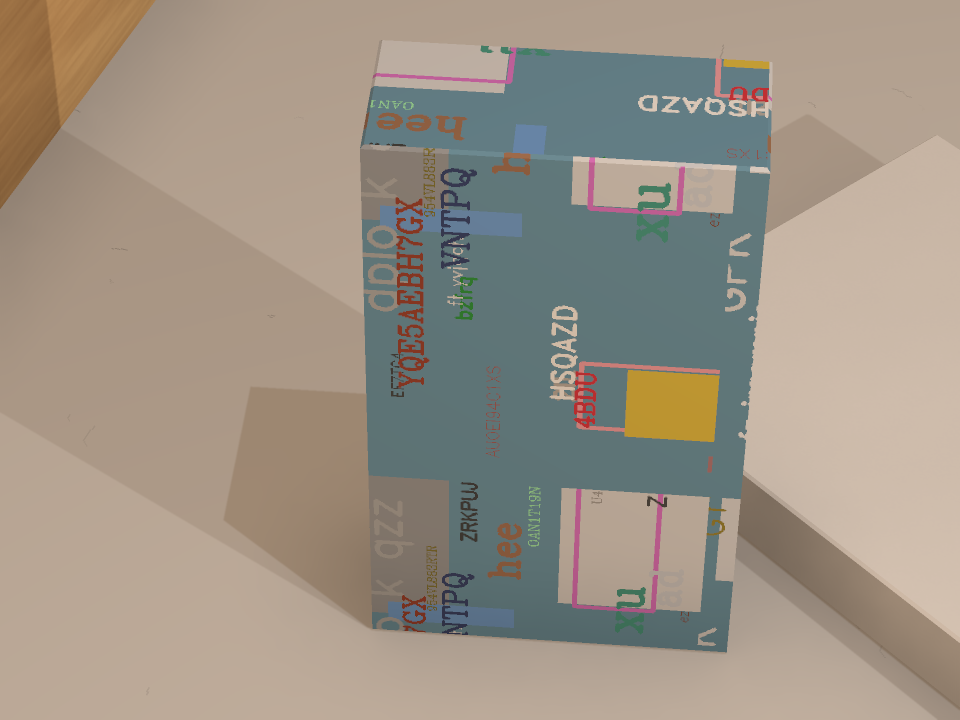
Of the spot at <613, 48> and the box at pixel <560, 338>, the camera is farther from the spot at <613, 48>.
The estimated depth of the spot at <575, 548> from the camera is 0.772 m.
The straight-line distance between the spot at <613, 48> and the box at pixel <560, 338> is 0.280 m.
